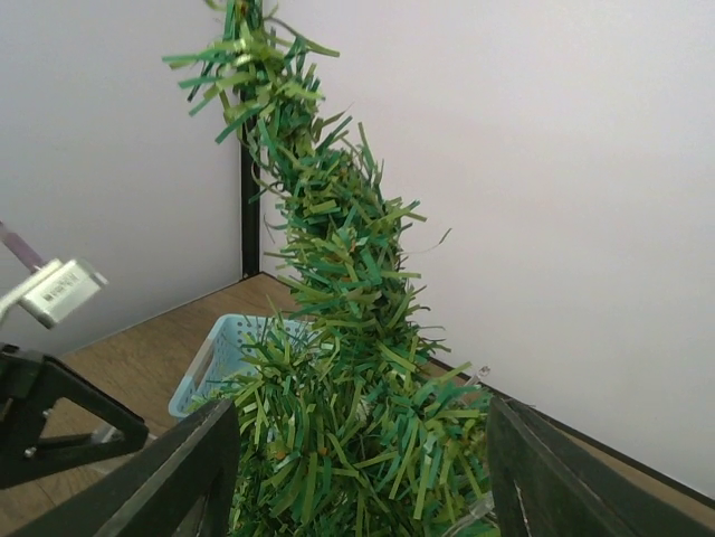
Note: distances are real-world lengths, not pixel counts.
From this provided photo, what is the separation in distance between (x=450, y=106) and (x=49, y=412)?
1.927 feet

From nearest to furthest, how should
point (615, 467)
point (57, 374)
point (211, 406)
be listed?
point (211, 406) < point (57, 374) < point (615, 467)

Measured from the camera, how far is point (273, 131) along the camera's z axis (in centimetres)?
10.9

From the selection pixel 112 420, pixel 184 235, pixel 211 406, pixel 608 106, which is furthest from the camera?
pixel 184 235

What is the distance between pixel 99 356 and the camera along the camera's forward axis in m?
0.678

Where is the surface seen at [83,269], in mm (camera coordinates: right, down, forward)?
(-164, 0, 261)

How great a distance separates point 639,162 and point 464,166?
22.2cm

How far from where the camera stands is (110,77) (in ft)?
2.117

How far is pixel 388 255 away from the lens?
0.442 ft

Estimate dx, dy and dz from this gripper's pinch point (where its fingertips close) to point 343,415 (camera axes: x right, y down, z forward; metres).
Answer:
(-0.005, 0.011, 0.039)

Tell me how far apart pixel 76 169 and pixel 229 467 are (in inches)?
28.10

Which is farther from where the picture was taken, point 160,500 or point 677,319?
point 677,319

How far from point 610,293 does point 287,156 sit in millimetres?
594

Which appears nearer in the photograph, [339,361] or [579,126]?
[339,361]

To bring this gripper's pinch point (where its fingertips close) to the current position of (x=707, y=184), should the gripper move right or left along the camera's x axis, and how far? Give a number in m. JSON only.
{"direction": "right", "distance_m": 0.393}

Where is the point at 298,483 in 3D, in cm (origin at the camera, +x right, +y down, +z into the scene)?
(-1.6, 6.0, 12.1)

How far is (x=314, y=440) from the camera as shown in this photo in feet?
0.418

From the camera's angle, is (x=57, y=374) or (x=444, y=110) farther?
(x=444, y=110)

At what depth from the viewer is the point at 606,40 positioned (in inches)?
19.54

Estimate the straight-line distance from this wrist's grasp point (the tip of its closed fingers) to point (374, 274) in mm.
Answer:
42

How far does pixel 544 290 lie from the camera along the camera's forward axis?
63.2 cm

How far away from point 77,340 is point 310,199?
0.805 m

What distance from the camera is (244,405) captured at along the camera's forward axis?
150mm

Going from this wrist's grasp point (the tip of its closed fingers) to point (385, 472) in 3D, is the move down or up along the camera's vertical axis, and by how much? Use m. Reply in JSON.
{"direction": "down", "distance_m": 0.026}

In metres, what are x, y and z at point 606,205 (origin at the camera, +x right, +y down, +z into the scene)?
(0.319, -0.080, 0.550)

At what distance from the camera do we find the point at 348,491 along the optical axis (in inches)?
4.99

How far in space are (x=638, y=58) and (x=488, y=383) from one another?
0.509 m
